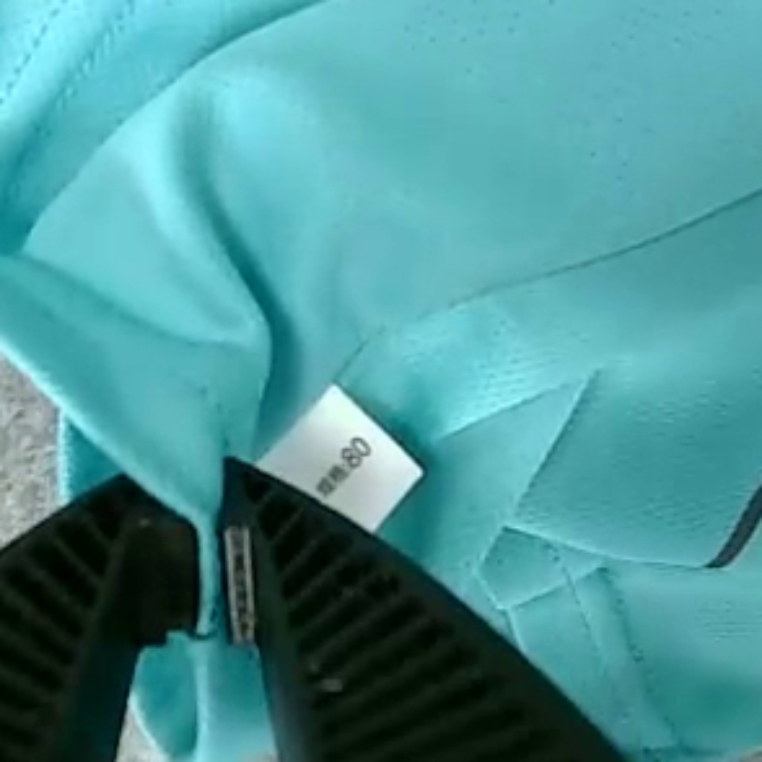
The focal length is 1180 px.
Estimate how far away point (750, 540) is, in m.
0.168
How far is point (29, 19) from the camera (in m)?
0.140
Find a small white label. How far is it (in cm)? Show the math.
Location: (338, 457)
Endpoints: (295, 423), (389, 512)
Size in the image = sqrt((389 - 295)^2 + (512 - 423)^2) = 129 px
Physical size: about 1.8 cm
Depth = focal length * physical size / size in the image = 1180 * 1.8 / 129 = 16.5 cm
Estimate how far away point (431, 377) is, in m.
0.156
